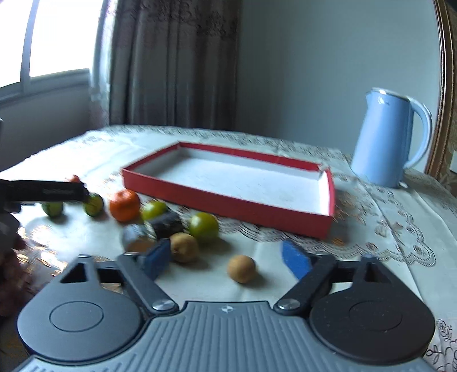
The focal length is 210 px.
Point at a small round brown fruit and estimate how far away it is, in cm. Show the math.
Location: (241, 269)
Edge pixels: (231, 279), (252, 258)
Span in the image = √((252 - 231)² + (279 - 258)²) = 30 px
True span ≈ 2.6 cm
Distance = focal length × true span / span in the image = 210 × 2.6 / 30 = 18.2 cm
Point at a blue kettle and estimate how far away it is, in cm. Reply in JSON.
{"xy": [385, 140], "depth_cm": 38.5}
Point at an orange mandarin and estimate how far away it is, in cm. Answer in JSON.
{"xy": [124, 205], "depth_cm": 23.7}
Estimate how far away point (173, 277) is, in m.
0.181
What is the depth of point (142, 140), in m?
0.576
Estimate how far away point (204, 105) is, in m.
1.259
